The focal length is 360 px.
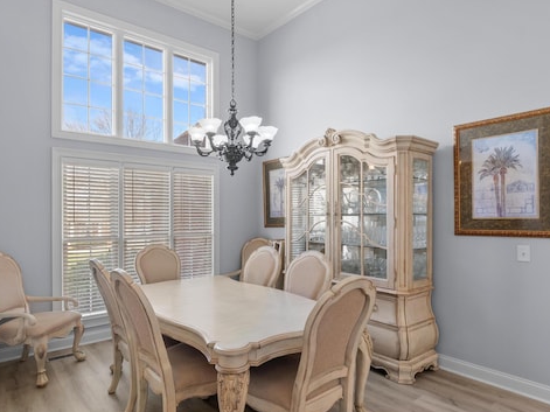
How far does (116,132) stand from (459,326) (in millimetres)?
4030

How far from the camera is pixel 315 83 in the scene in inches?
180

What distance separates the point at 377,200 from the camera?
3.29 meters

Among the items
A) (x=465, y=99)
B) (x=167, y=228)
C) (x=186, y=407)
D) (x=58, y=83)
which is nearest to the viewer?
(x=186, y=407)

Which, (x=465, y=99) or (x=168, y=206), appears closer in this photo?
(x=465, y=99)

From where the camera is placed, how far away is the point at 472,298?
3.08 meters

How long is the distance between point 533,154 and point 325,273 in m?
1.78

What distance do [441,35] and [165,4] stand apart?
3.24 meters

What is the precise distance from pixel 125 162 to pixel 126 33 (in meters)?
1.53

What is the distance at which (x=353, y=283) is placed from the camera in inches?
68.2

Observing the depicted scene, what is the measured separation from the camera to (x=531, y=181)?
9.12 feet

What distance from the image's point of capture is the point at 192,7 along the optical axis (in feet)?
15.5

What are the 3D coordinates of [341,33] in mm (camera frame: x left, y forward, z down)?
(-760, 4272, -1975)

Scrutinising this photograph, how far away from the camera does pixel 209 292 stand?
2.90 meters

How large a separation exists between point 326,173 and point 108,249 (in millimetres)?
2537

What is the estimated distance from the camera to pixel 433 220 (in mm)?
3373

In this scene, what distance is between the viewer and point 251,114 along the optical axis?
542 centimetres

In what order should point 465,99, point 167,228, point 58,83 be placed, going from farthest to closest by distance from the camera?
point 167,228 > point 58,83 > point 465,99

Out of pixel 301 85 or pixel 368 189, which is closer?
pixel 368 189

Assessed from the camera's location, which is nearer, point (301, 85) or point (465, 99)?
point (465, 99)

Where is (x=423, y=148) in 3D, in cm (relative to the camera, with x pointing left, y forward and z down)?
(-128, 319, -49)

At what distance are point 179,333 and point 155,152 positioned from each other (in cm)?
285

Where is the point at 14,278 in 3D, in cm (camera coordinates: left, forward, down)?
(238, 326, 67)
